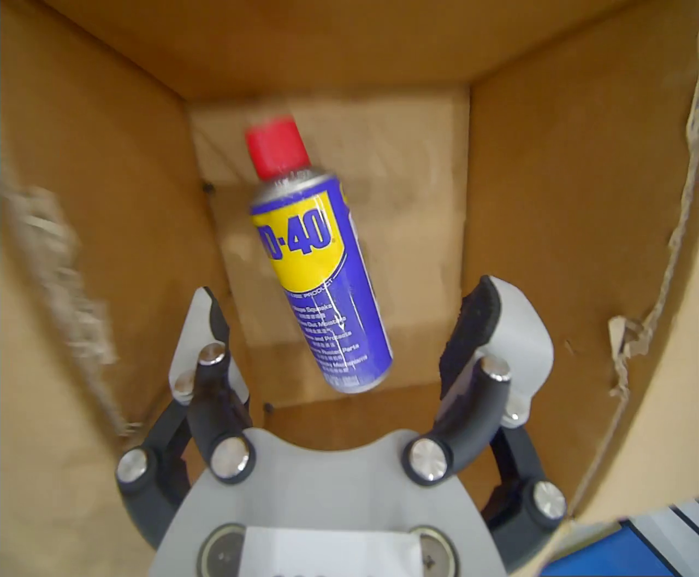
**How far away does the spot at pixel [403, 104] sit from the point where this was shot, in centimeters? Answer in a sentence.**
The spot at pixel [403, 104] is at a depth of 19.6 centimeters.

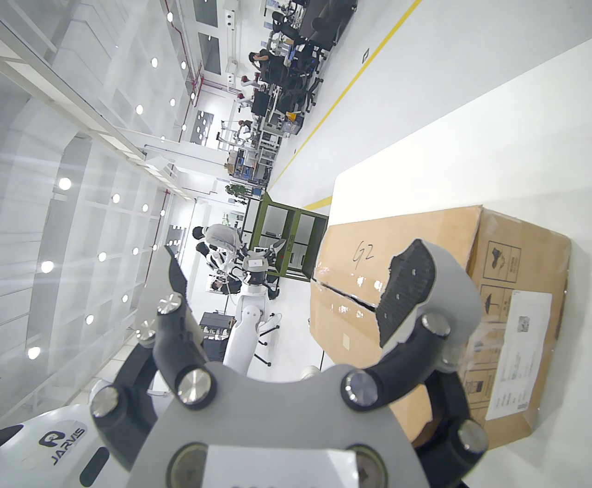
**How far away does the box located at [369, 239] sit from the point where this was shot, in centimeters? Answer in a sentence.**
The box located at [369, 239] is at a depth of 33.2 centimeters.

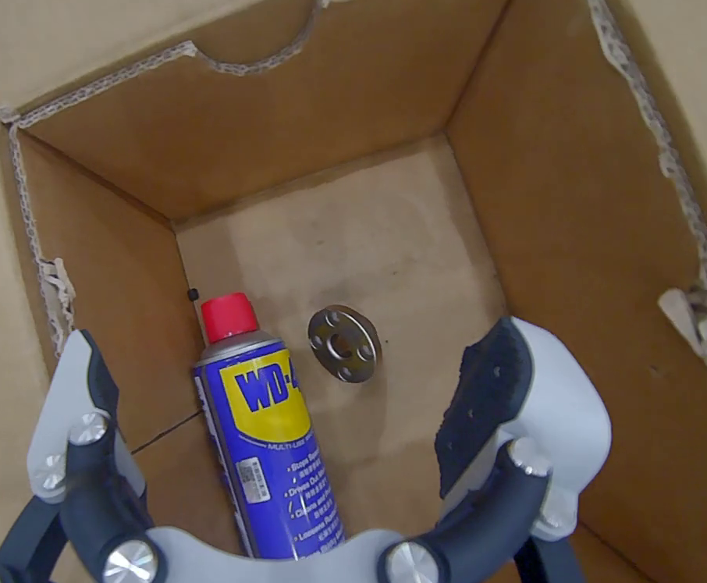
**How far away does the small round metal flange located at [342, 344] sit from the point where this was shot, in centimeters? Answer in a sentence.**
The small round metal flange located at [342, 344] is at a depth of 24.9 centimeters.

